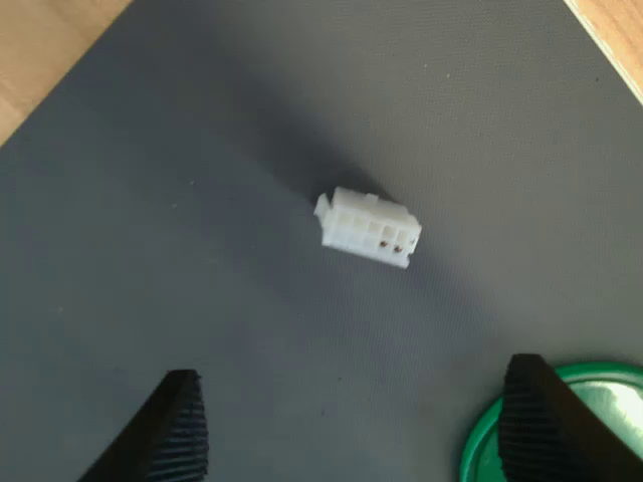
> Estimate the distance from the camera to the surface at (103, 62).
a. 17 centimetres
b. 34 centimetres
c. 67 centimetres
a.
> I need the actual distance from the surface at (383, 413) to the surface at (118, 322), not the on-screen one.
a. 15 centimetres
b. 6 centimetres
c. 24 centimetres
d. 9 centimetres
d.
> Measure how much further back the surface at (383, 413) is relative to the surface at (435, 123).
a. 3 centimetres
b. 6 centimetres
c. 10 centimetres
a.
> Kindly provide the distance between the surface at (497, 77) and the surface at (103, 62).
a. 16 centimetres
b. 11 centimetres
b.
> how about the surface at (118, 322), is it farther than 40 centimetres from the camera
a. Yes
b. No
b.
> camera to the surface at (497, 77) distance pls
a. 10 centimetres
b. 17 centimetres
b.
